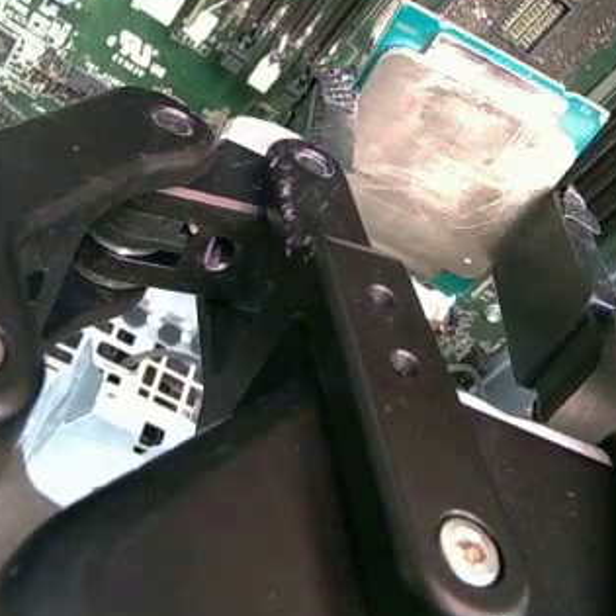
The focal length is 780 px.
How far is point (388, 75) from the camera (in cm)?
13.6
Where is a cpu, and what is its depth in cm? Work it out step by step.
Position in the image: (458, 155)
Opposite edges: (357, 100), (528, 202)
Apparent size = √((528 − 357)² + (202 − 100)²) = 199 px
Real size ≈ 3.9 cm
Distance from the camera = focal length × real size / apparent size = 780 × 3.9 / 199 = 15.3 cm
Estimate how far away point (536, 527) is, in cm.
7.7
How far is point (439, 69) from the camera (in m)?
0.14
